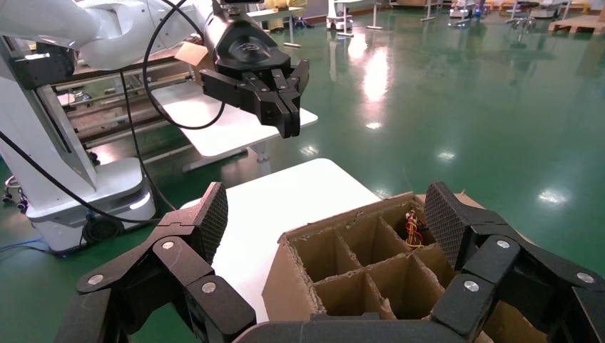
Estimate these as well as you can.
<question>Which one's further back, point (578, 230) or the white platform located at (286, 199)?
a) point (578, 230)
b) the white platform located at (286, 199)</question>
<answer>a) point (578, 230)</answer>
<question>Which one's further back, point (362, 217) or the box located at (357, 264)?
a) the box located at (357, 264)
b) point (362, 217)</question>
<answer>b) point (362, 217)</answer>
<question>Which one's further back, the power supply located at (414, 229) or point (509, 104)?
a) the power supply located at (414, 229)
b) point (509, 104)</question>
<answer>b) point (509, 104)</answer>
